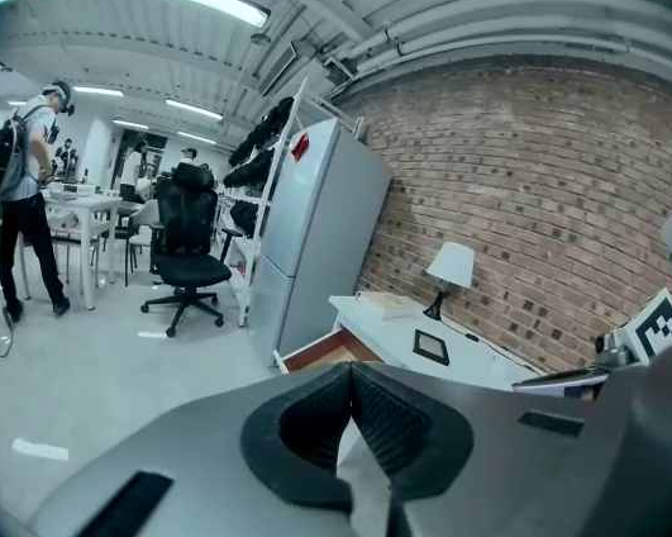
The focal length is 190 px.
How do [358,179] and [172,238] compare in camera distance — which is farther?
[172,238]

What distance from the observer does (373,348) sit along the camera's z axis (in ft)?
1.981

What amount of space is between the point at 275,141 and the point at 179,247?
118.3cm

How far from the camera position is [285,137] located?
118.3 centimetres

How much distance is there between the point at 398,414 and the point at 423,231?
116.5 cm

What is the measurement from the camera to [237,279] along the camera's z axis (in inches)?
72.70

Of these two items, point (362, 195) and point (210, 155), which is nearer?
point (362, 195)

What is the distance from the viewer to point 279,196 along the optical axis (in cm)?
118.2

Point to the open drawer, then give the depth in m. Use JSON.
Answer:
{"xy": [318, 353], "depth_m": 0.738}

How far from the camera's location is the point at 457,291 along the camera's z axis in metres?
0.891

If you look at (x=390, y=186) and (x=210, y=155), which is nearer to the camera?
(x=390, y=186)

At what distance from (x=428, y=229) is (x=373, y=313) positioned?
26.44 inches

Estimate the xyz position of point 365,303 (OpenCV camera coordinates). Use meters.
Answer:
(0.114, 0.137, 0.732)

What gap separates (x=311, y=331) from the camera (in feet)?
4.160

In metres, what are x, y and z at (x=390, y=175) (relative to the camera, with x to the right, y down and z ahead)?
(0.361, -0.629, 1.181)

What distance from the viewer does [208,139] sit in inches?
157.86

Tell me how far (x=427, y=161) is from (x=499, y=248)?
0.711m

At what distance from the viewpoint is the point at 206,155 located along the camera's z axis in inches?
164.30
